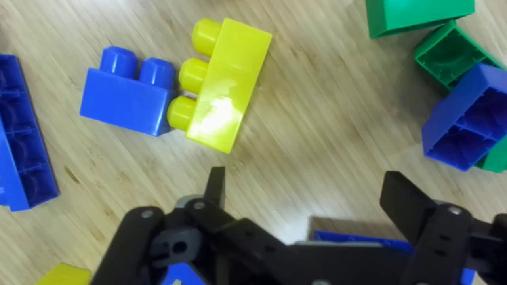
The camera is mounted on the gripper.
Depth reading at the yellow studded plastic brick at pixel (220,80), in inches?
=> 8.7 in
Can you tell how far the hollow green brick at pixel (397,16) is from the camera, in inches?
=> 8.3 in
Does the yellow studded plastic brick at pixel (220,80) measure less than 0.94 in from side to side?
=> No
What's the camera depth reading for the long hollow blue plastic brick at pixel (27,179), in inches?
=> 9.6 in
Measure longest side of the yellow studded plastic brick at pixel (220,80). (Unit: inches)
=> 3.7 in
